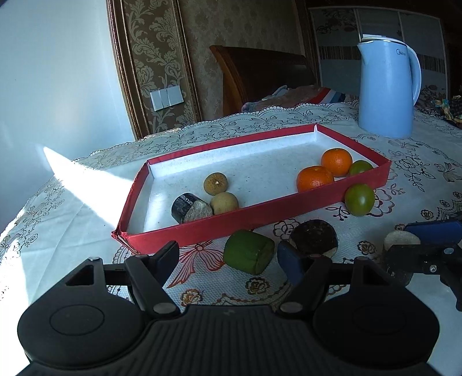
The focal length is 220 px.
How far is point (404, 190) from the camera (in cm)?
21.0
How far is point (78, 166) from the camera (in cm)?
54.2
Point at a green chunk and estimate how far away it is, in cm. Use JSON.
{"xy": [249, 251], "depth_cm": 15.5}
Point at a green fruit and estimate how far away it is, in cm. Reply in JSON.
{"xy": [360, 197], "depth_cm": 18.6}
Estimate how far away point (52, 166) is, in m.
0.62
